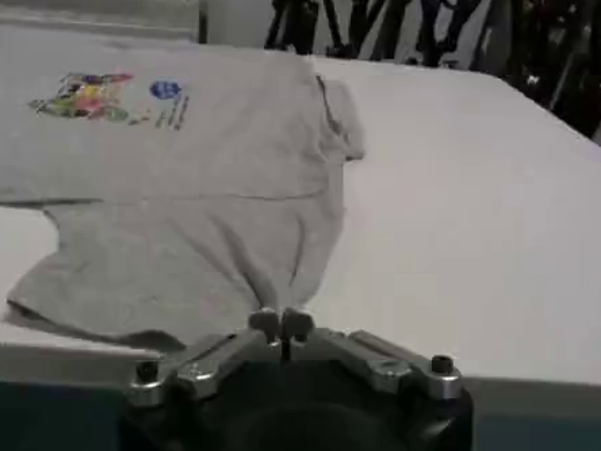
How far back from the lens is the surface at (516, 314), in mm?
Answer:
About 273 millimeters
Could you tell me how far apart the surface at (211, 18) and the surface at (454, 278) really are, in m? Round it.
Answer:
About 1.40 meters
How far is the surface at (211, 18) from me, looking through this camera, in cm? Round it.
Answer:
About 144 centimeters
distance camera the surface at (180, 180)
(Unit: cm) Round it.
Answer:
About 35 centimeters
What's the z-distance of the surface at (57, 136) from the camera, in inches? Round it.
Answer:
About 15 inches
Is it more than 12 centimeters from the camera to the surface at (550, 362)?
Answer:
Yes
